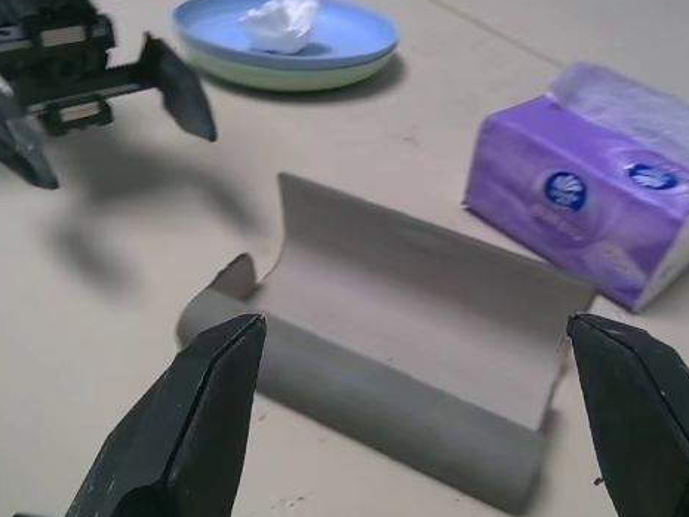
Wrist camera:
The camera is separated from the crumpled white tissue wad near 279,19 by 48.7 centimeters.
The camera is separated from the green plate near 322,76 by 44.8 centimeters.
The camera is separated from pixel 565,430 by 24.2 centimeters.
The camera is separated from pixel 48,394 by 23.6 centimeters.
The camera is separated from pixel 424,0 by 73.6 centimeters.
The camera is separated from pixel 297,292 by 29.5 centimeters.
